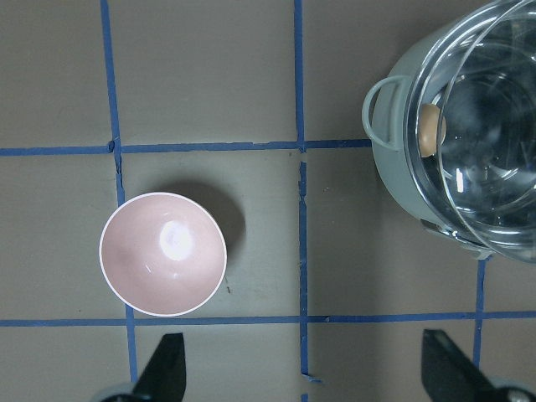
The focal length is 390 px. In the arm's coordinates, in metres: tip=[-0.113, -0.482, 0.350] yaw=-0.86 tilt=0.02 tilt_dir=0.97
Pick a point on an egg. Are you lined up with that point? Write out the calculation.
Egg: pixel (429, 121)
Going straight down, the gripper lands at: (283, 220)
Offset right in the picture ≈ 0.158 m
Offset up in the picture ≈ 0.116 m
Picture right, in the arm's axes = (cos(yaw), sin(yaw)) = (cos(-0.86), sin(-0.86)) = (0.652, -0.758)
Picture up, in the arm's axes = (-sin(yaw), cos(yaw)) = (0.758, 0.652)
Move = offset right × picture right + offset up × picture up = 0.158 × (0.652, -0.758) + 0.116 × (0.758, 0.652) = (0.191, -0.044) m
New position = tip + move = (-0.113, -0.482) + (0.191, -0.044) = (0.078, -0.526) m
Length of the move = √(0.191² + (-0.044)²) = 0.196 m
Lined up (within 0.02 m)? 0.196 ≥ 0.02, so no
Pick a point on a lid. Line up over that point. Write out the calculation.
Lid: pixel (484, 159)
Going straight down, the gripper lands at: (283, 220)
Offset right in the picture ≈ 0.242 m
Offset up in the picture ≈ 0.073 m
Picture right, in the arm's axes = (cos(yaw), sin(yaw)) = (cos(-0.86), sin(-0.86)) = (0.652, -0.758)
Picture up, in the arm's axes = (-sin(yaw), cos(yaw)) = (0.758, 0.652)
Move = offset right × picture right + offset up × picture up = 0.242 × (0.652, -0.758) + 0.073 × (0.758, 0.652) = (0.213, -0.136) m
New position = tip + move = (-0.113, -0.482) + (0.213, -0.136) = (0.100, -0.618) m
Length of the move = √(0.213² + (-0.136)²) = 0.253 m
Lined up to begin with (within 0.02 m)? 0.253 ≥ 0.02, so no
